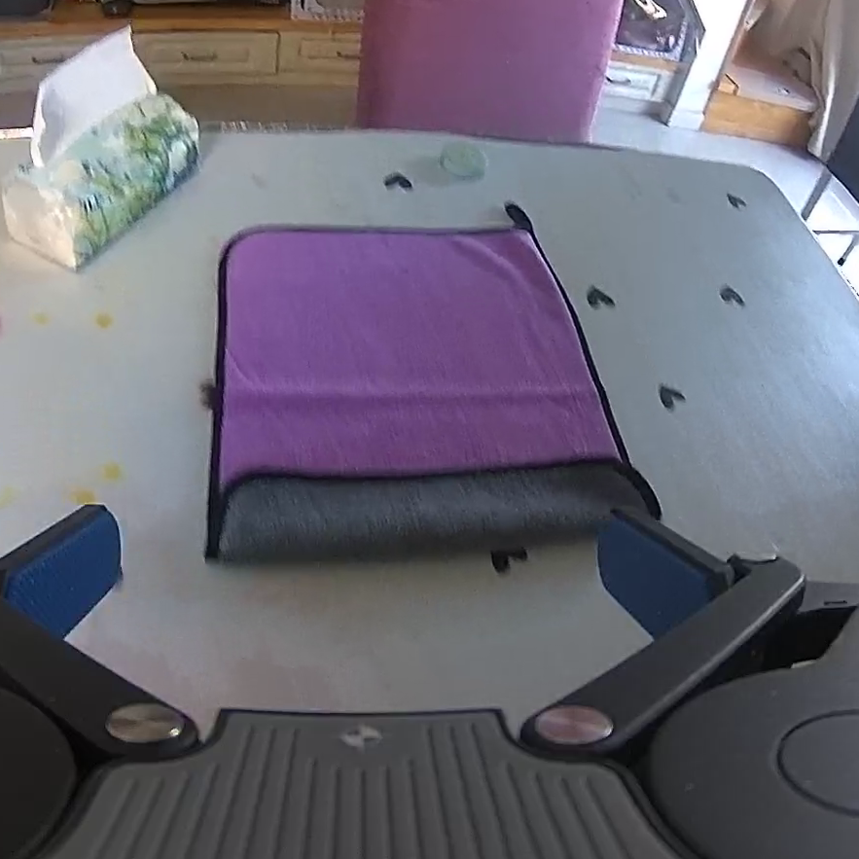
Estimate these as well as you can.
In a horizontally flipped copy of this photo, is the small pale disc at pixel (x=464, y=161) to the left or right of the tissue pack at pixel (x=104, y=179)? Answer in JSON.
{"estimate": "left"}
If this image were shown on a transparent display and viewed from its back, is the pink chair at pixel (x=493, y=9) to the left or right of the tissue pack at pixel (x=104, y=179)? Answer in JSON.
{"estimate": "left"}
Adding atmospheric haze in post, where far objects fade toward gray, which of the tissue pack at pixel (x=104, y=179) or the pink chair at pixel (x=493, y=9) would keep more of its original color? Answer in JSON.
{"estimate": "the tissue pack"}
